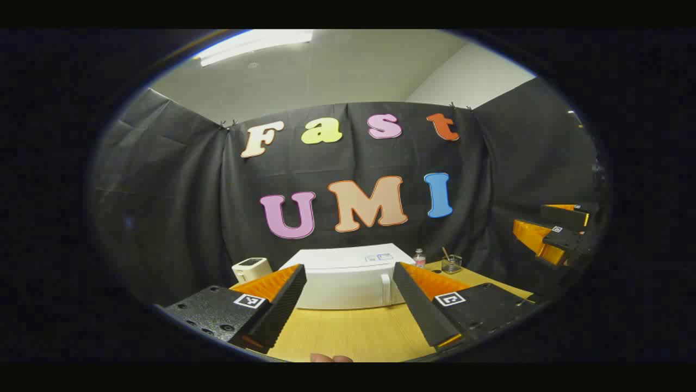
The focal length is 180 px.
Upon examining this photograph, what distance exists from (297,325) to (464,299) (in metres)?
0.463

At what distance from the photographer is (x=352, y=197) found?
2.551 feet

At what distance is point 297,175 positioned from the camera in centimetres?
77.8

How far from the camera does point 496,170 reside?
0.660 metres

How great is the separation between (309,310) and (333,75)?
192.9cm

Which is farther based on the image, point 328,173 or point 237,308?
point 328,173

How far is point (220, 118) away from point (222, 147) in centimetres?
134.8

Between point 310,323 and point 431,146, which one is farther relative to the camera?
point 431,146

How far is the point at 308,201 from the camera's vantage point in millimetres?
777

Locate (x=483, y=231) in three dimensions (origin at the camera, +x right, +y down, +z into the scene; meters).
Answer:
(0.682, 0.182, 0.669)

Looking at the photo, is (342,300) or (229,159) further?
(229,159)

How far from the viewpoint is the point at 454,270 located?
523 millimetres

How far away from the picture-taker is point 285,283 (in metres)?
0.098

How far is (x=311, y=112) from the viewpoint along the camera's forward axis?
0.788 metres

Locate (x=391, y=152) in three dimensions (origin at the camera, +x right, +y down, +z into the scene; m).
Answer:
(0.207, -0.254, 0.790)

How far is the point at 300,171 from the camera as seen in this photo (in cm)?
77.9

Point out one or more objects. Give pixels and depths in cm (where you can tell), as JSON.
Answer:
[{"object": "white microwave", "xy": [348, 278], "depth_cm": 39.5}, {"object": "table", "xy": [353, 335]}]

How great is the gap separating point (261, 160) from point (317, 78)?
122.7cm
